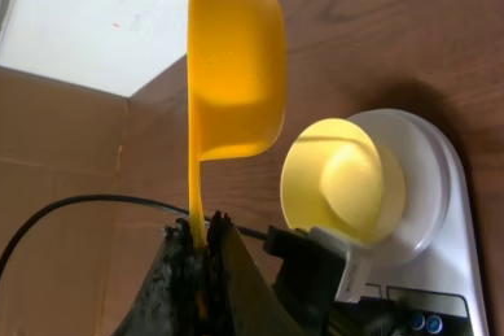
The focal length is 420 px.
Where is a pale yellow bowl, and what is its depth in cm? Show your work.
Location: (342, 175)
Opposite edges: (283, 166), (405, 193)
Apparent size = √((405 − 283)² + (193 − 166)²) = 125 px
Physical size ≈ 11.5 cm
Distance = focal length × physical size ÷ apparent size = 420 × 11.5 ÷ 125 = 38.6 cm
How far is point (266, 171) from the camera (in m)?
0.574
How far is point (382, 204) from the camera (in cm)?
31.6
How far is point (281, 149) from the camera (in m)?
0.557
